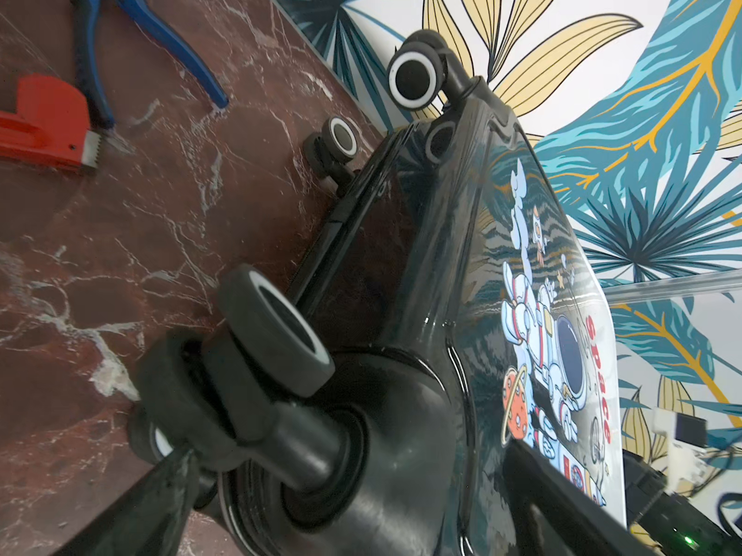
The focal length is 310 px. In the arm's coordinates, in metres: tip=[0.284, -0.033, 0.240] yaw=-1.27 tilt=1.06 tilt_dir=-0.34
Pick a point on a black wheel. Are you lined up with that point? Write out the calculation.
Black wheel: pixel (414, 64)
Where the gripper would land if it went straight down: (145, 409)
Error right in the picture ≈ 0.122 m
Error up in the picture ≈ 0.279 m
Picture right, in the arm's axes = (cos(yaw), sin(yaw)) = (cos(-1.27), sin(-1.27)) = (0.296, -0.955)
Picture up, in the arm's axes = (-sin(yaw), cos(yaw)) = (0.955, 0.296)
Move = error right × picture right + error up × picture up = 0.122 × (0.296, -0.955) + 0.279 × (0.955, 0.296) = (0.303, -0.034) m
Target = tip + move = (0.284, -0.033) + (0.303, -0.034) = (0.587, -0.067) m
Distance to move = √(0.303² + (-0.034)²) = 0.305 m
Lined up (within 0.02 m)? 0.305 ≥ 0.02, so no
